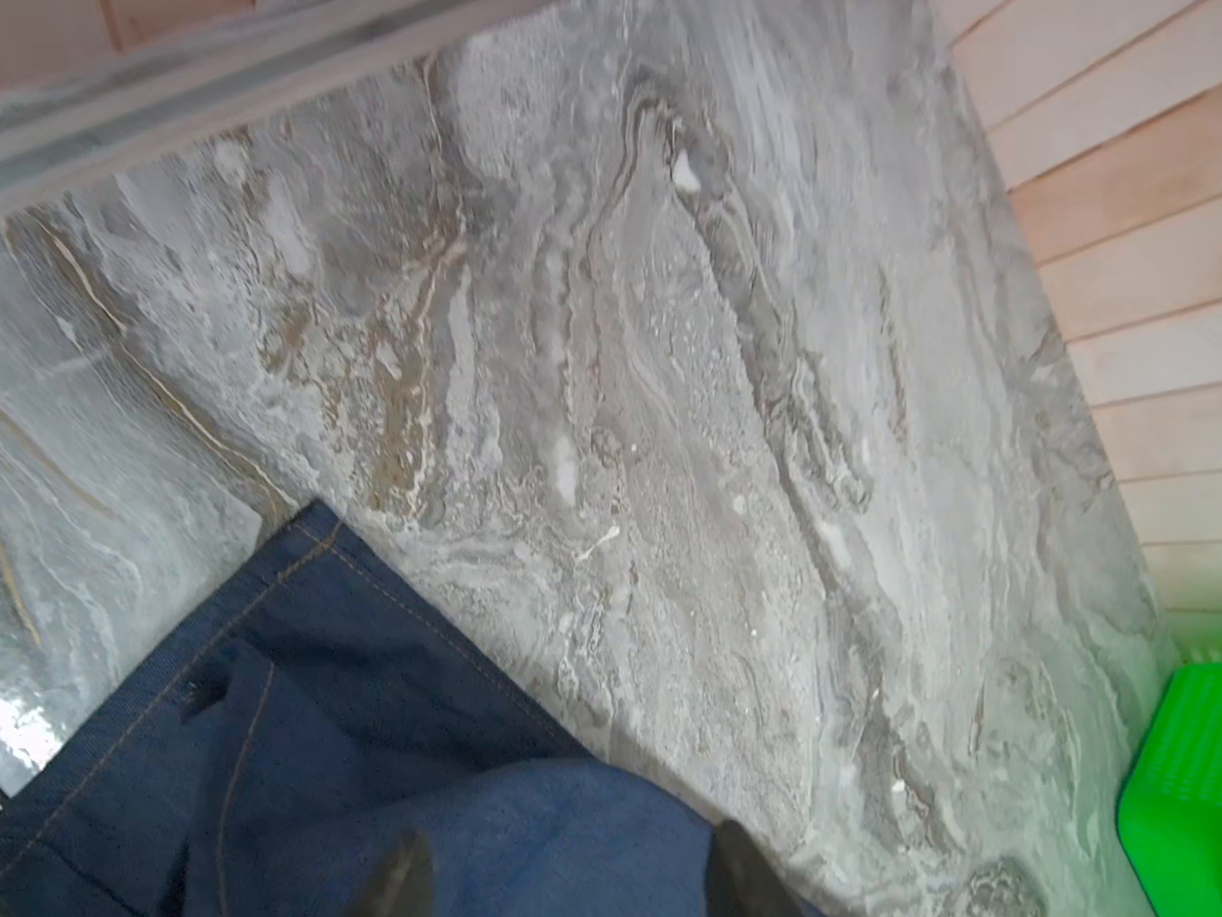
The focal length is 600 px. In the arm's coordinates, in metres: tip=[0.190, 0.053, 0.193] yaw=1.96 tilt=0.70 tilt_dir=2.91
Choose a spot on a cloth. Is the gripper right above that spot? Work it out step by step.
Cloth: at (318, 726)
Where the gripper would land: (372, 677)
Offset right in the image ≈ -0.021 m
Offset up in the image ≈ -0.017 m
Image right, in the arm's axes = (cos(yaw), sin(yaw)) = (cos(1.96), sin(1.96)) = (-0.379, 0.925)
Image up, in the arm's axes = (-sin(yaw), cos(yaw)) = (-0.925, -0.379)
Move = offset right · image right + offset up · image up = -0.021 · (-0.379, 0.925) + (-0.017) · (-0.925, -0.379) = (0.024, -0.013) m
New position = tip + move = (0.190, 0.053) + (0.024, -0.013) = (0.214, 0.040) m
Length of the move = √(0.024² + (-0.013)²) = 0.027 m
Lined up (within 0.02 m)? 0.027 ≥ 0.02, so no
